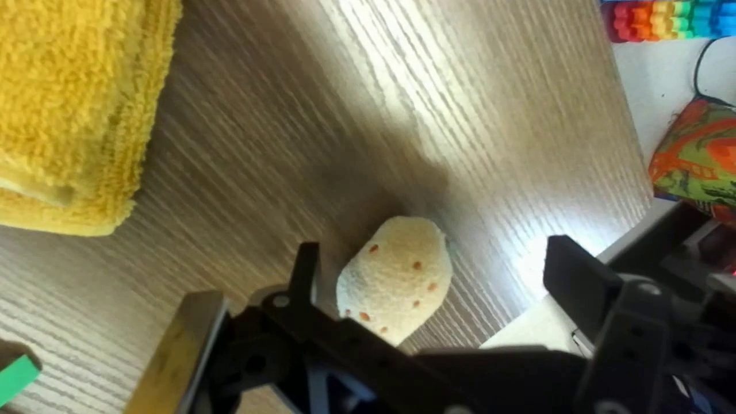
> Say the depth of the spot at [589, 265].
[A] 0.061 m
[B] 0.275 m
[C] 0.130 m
[C]
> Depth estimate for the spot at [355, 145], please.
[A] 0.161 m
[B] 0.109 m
[A]
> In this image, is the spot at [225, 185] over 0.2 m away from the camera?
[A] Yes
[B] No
[B]
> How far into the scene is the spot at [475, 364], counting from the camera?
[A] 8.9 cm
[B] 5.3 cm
[A]
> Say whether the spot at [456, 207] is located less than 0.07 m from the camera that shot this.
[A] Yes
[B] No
[B]
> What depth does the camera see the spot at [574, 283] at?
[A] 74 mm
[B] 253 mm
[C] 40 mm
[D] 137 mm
[D]
